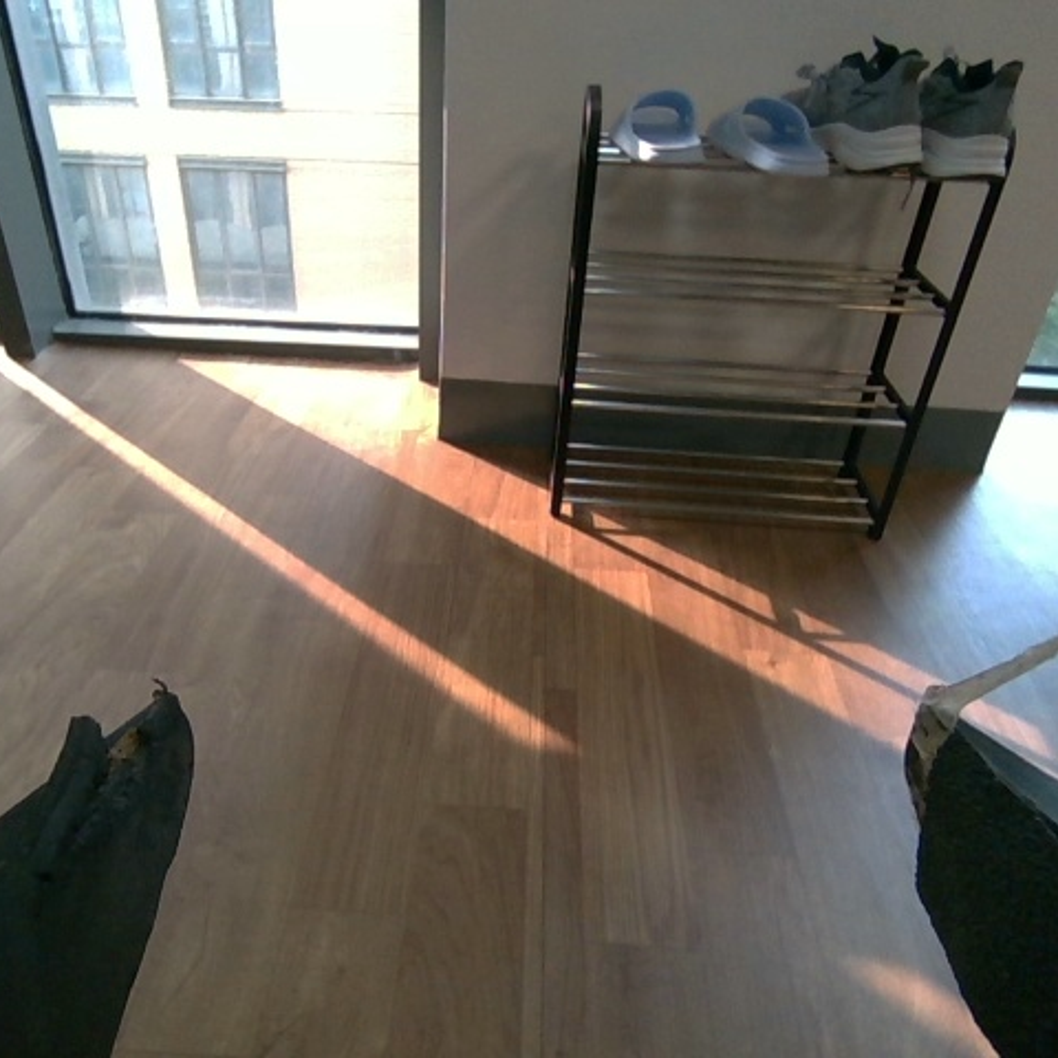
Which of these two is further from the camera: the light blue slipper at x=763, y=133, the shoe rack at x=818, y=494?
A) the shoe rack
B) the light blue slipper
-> A)
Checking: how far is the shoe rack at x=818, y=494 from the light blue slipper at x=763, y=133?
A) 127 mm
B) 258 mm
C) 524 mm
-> C)
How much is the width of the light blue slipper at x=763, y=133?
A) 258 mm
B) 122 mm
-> B)
